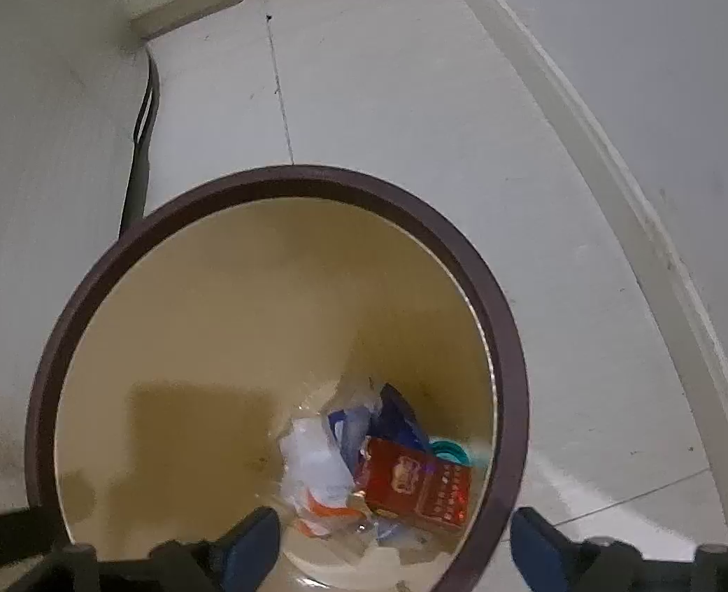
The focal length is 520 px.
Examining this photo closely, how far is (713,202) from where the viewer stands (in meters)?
0.311

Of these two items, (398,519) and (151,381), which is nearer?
(151,381)

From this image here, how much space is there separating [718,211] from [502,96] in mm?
357

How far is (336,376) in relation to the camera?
464 millimetres

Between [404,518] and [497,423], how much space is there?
0.200 meters

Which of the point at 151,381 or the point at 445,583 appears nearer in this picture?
the point at 445,583

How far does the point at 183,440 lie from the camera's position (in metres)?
0.337

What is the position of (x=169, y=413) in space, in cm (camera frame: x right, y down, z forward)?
(-13.1, 7.5, 32.5)

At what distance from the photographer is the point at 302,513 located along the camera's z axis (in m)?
0.409

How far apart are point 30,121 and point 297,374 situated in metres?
0.400

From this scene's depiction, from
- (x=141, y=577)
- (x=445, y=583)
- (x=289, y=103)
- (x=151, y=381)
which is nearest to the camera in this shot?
(x=141, y=577)

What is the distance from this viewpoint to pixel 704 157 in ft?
1.004

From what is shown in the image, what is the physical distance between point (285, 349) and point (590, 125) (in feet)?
1.195

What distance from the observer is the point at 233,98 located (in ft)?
2.344

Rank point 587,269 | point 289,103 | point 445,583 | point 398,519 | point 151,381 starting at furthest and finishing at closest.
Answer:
point 289,103 → point 587,269 → point 398,519 → point 151,381 → point 445,583

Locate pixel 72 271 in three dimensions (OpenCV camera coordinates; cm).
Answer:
(-30.1, -3.6, 47.8)

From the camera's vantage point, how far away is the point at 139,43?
2.492 ft

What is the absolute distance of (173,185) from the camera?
25.87 inches

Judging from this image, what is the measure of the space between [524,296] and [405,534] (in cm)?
24.7

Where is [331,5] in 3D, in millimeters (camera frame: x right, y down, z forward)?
(-61, -495, 783)

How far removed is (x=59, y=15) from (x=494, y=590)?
2.696 feet

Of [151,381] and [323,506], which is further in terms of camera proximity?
[323,506]

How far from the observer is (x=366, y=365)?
0.444 meters
